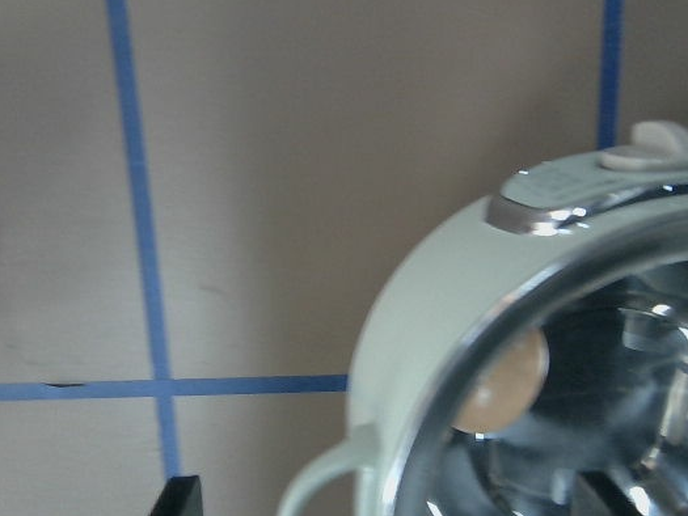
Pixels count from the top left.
### How much distance separates the camera from the surface at column 174, row 208? Tell me briefly.
Its depth is about 312 mm.

### How far is the surface at column 468, row 220 from me, looking through this camera? Tell me briefly.
Maybe 271 mm.

### What's the distance from my viewpoint to the surface at column 8, row 88? Tell me briefly.
298 mm.

### The surface at column 590, row 262: more than 440 mm from the lens or not?
No

### Tell me the distance from the camera to the surface at column 547, row 385. Tell me briefly.
Around 301 mm.

### What distance is the surface at column 173, row 177 from the camera at? Tell me briefly.
Approximately 309 mm.

### The surface at column 620, row 142: more than 230 mm from the lens or not?
Yes

### Measure the surface at column 173, row 177 to the surface at column 8, row 88, straight line. Tell me briefly.
Roughly 90 mm.

